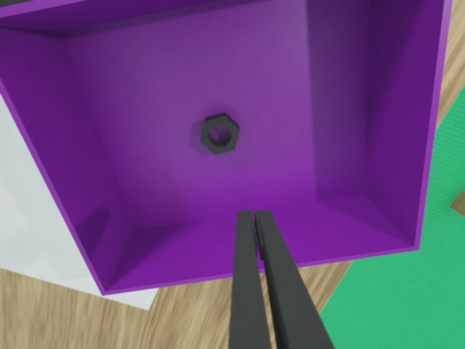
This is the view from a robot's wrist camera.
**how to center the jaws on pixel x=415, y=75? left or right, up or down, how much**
Needs 112 millimetres to the right and 44 millimetres up to point at pixel x=415, y=75.

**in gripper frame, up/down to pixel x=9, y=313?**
A correction of 255 millimetres down.

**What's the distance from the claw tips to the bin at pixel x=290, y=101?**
That's about 166 millimetres.

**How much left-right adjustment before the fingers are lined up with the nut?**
For the nut: 20 millimetres to the left.

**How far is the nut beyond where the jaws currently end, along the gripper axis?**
I'd say 147 millimetres.

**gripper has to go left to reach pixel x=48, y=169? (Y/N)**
Y

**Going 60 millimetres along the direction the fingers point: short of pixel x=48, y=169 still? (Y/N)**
Y

